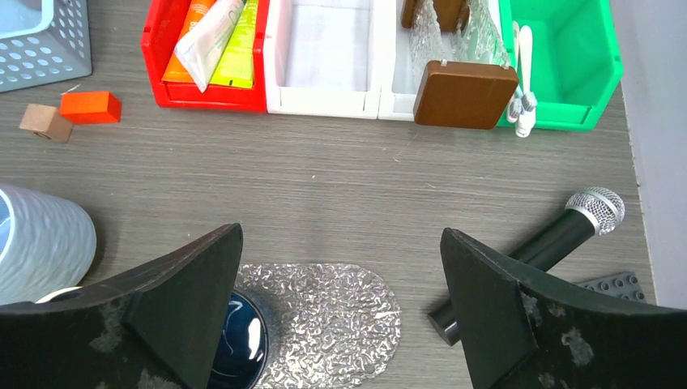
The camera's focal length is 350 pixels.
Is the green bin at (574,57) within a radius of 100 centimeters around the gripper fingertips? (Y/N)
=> Y
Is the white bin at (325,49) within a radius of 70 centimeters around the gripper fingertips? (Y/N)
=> Y
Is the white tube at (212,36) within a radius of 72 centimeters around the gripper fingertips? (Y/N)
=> Y
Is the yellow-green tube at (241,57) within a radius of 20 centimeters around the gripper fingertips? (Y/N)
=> N
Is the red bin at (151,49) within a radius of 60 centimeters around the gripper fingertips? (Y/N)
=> Y
